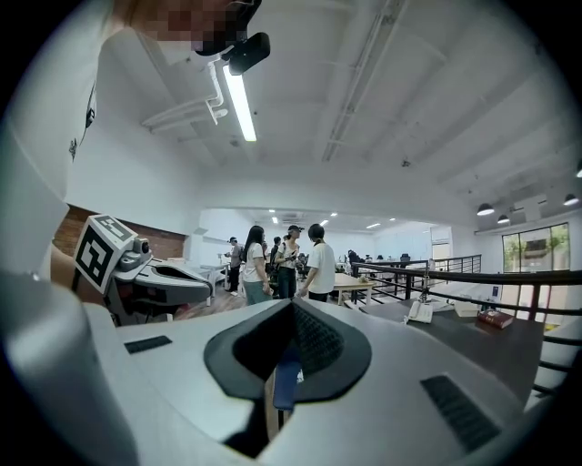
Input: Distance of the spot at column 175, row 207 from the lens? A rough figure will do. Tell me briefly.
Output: 2.2 metres from the camera.
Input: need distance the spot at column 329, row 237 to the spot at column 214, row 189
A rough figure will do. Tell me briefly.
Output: 4.5 metres or so.
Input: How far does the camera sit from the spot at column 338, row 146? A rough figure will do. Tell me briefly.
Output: 2.6 metres.
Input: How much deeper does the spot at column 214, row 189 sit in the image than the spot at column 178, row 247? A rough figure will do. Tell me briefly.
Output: By about 0.5 metres.
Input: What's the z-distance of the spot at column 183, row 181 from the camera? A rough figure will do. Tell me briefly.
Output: Close to 2.3 metres.
